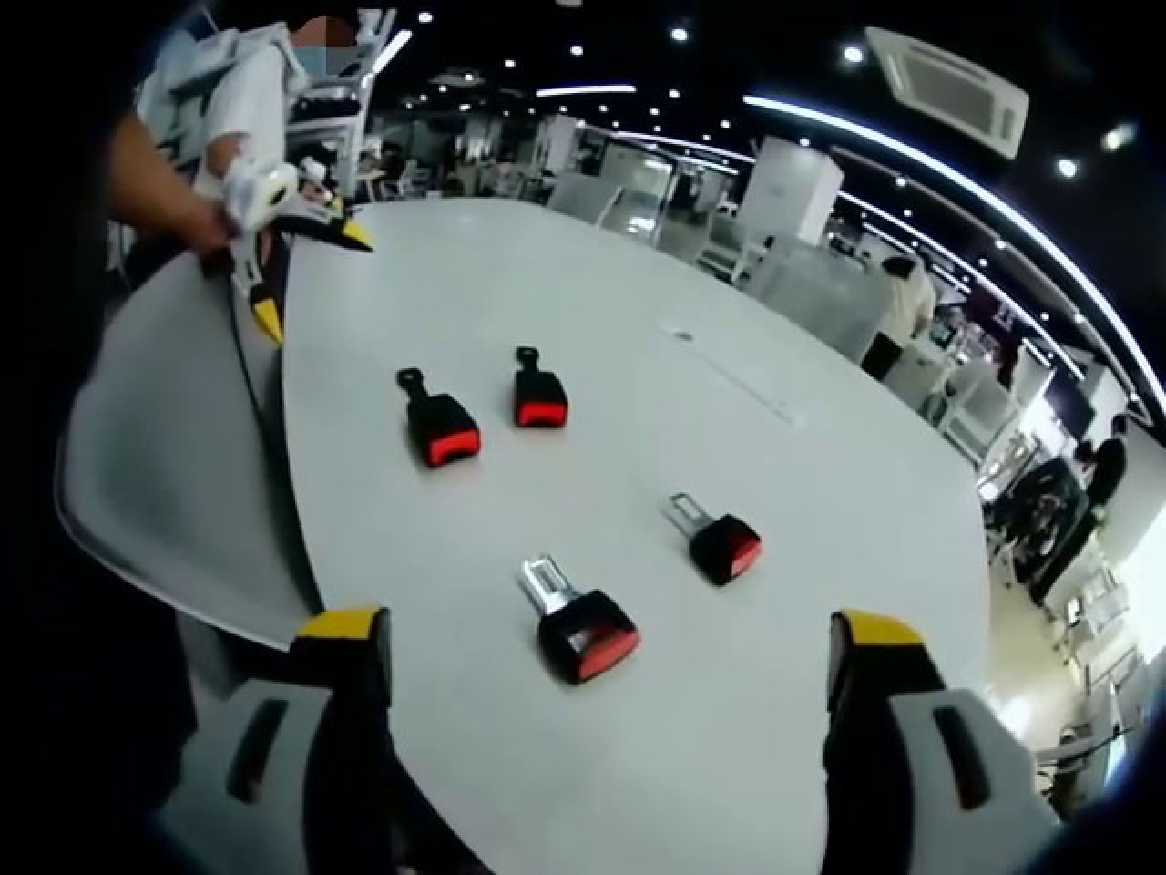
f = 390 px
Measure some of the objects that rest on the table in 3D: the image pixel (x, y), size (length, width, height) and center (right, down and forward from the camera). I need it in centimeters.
black red seat belt buckle: [580, 637], [9.0, 4.9, 2.6], [-1.5, 10.9, 21.8] cm
black red seat belt buckle: [724, 547], [9.3, 4.6, 3.0], [10.0, 7.5, 29.5] cm

